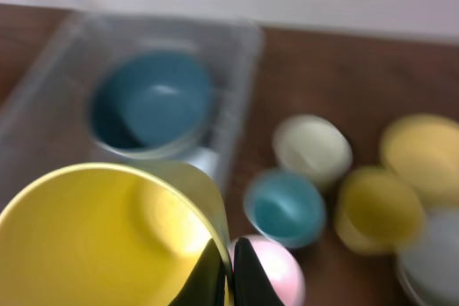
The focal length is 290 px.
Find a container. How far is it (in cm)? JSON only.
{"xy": [38, 140], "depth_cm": 37.3}
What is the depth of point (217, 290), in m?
0.065
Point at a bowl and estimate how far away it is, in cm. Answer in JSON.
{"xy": [284, 203], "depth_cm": 33.1}
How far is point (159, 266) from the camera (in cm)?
15.0
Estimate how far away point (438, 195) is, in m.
0.358
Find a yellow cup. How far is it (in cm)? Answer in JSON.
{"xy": [100, 236], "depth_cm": 13.2}
